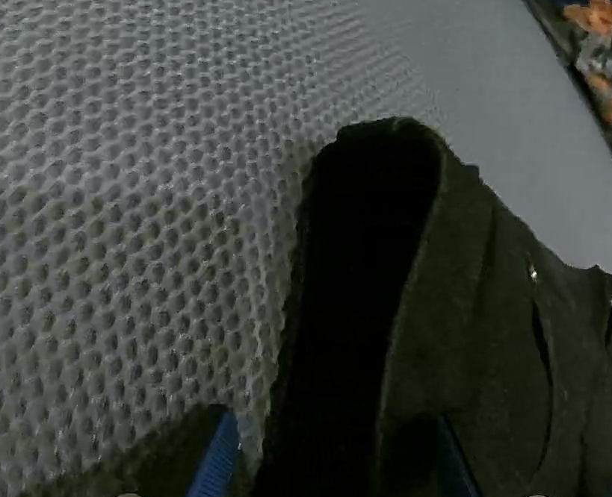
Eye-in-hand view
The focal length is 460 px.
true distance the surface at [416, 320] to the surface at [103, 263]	79 mm.
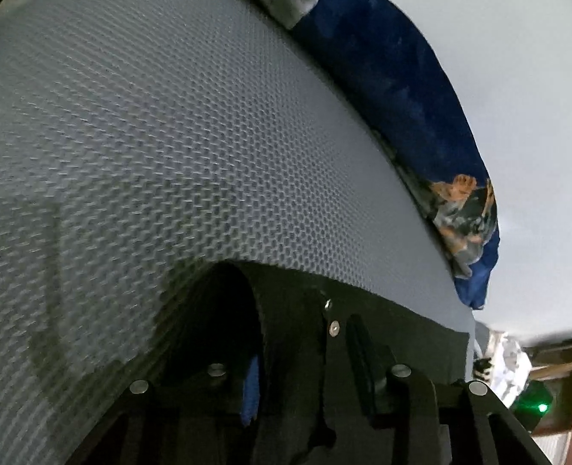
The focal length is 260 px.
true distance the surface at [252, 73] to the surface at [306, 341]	179 mm.
